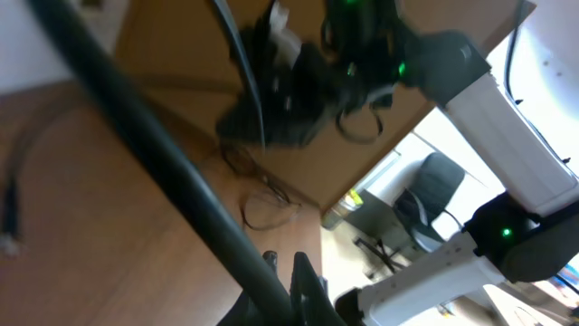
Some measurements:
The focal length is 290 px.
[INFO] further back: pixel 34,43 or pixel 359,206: Pixel 359,206.
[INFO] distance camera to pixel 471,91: 0.30m.
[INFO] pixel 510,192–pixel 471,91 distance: 0.14m.
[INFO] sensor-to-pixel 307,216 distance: 0.91m.
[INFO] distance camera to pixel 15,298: 0.36m.
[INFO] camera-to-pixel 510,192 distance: 0.34m.
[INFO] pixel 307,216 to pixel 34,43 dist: 0.77m.
